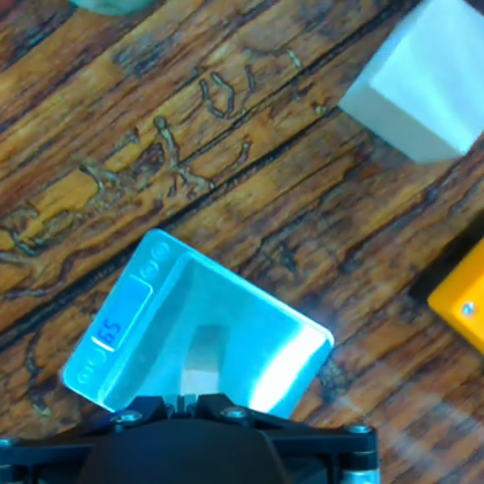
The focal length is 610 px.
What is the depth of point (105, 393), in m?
0.34
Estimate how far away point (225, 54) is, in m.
0.34
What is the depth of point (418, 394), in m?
0.36
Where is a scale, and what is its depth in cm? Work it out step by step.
Position in the image: (190, 335)
Edge pixels: (105, 302), (289, 413)
Size in the image = √((289 - 105)² + (413 - 302)²) = 215 px
Real size ≈ 12.3 cm
Distance = focal length · real size / size in the image = 610 · 12.3 / 215 = 34.9 cm
